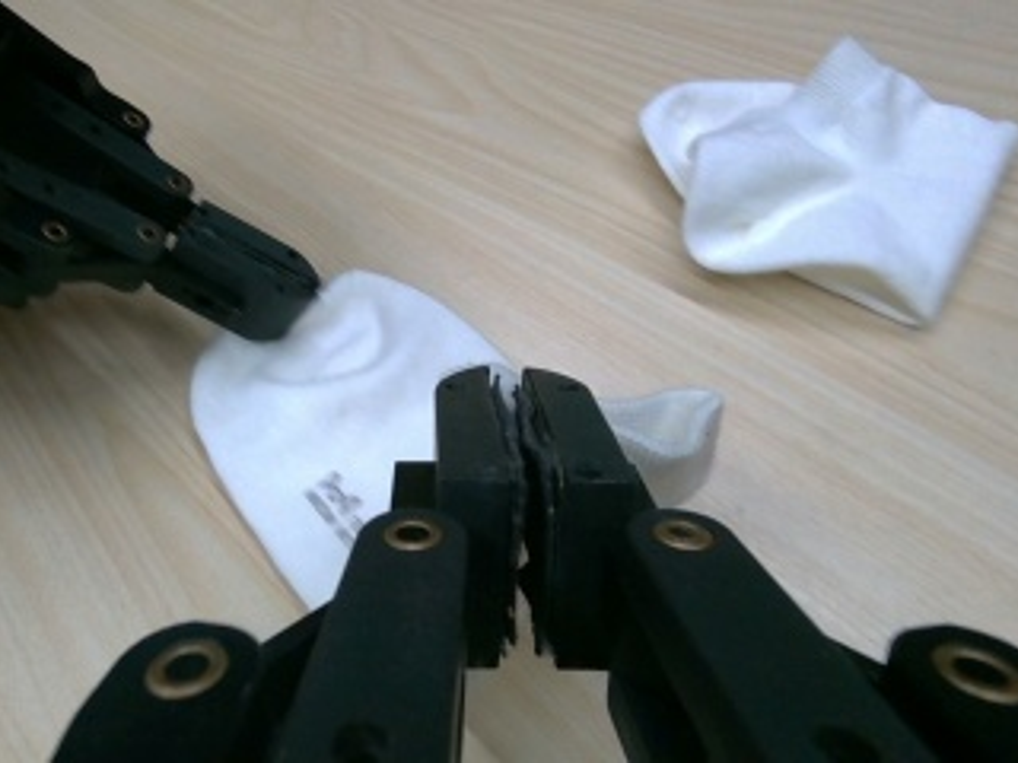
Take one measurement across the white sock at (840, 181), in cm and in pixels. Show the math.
True size ≈ 10.0 cm
Opposite edges: (659, 99), (971, 241)
Apparent size = sqrt((971 - 659)^2 + (241 - 99)^2) = 343 px
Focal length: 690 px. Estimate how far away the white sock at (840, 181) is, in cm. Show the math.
Distance from the camera = focal length * true size / apparent size = 690 * 10.0 / 343 = 20.1 cm
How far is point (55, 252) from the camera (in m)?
0.161
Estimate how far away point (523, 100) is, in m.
0.264
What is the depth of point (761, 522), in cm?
16.2
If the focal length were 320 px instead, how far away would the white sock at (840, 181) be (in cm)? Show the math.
Distance from the camera = focal length * true size / apparent size = 320 * 10.0 / 343 = 9.3 cm
